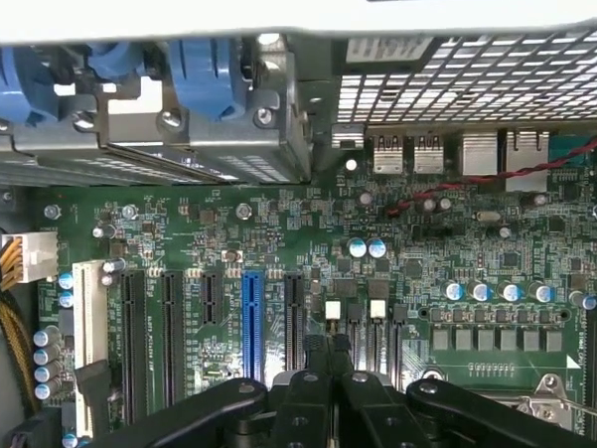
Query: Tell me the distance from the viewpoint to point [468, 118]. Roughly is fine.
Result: The camera sees point [468, 118] at a depth of 0.15 m.
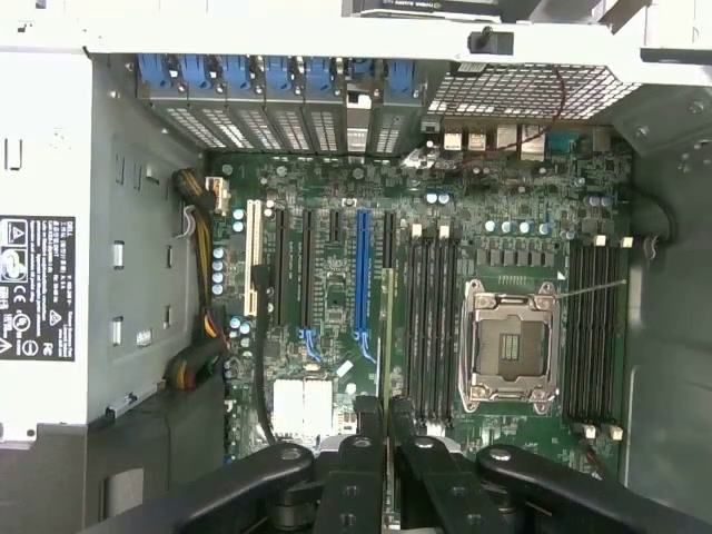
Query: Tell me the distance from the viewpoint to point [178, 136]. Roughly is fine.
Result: The camera sees point [178, 136] at a depth of 0.28 m.
